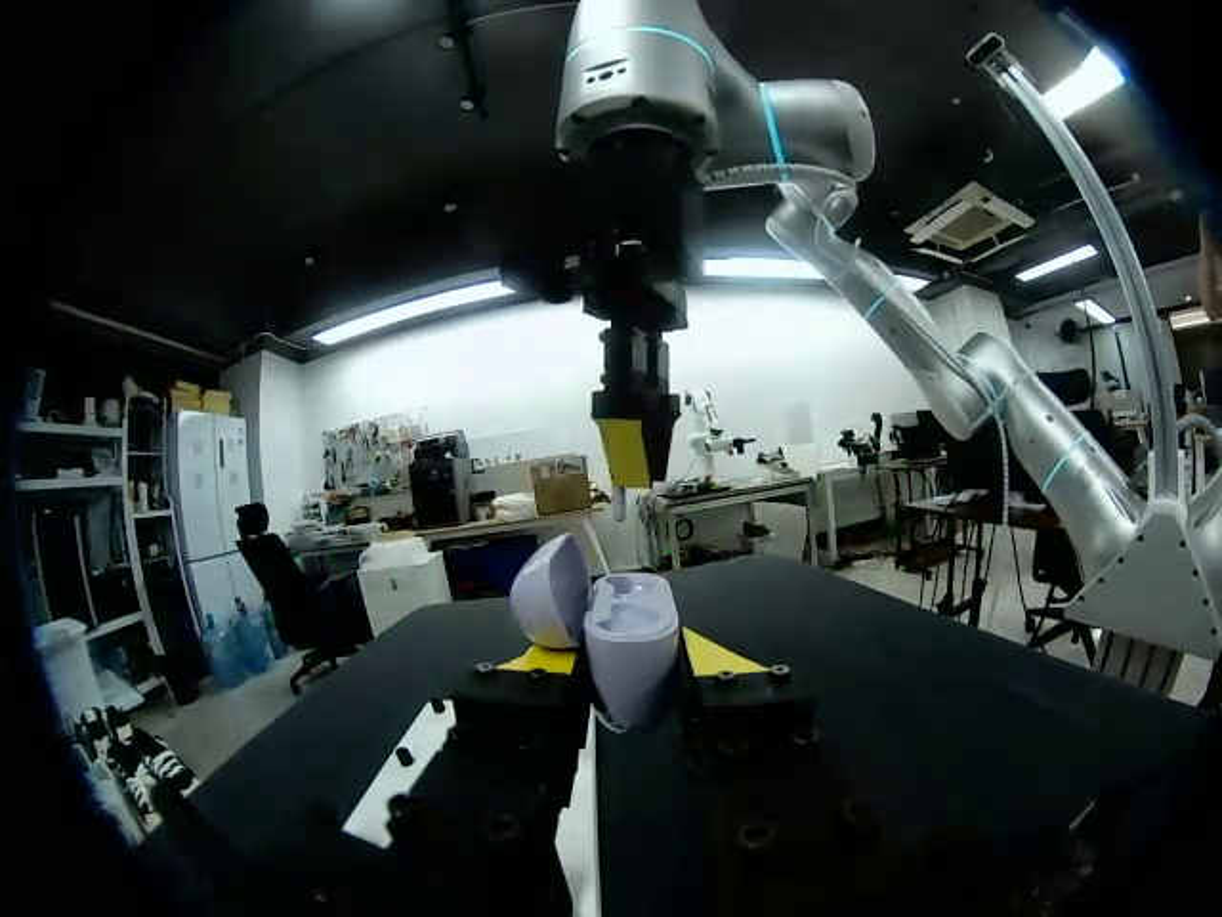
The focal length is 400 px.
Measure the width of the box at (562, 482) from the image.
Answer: Roughly 0.35 m.
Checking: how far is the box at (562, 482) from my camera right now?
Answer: It's 2.48 m away.
